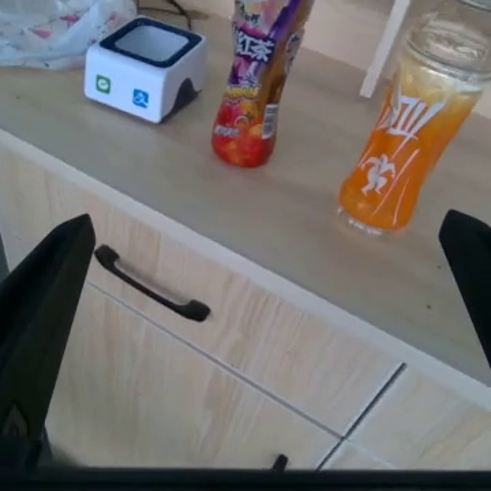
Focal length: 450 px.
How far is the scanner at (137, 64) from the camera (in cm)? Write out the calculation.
Actual size ≈ 13.1 cm
Edge pixels: (90, 47), (202, 88)
Apparent size = √((202 − 90)² + (88 − 47)²) = 119 px
Distance = focal length × actual size / apparent size = 450 × 13.1 / 119 = 49.5 cm
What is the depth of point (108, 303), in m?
0.516
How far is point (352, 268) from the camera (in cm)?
37.5
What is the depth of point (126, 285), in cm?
47.0
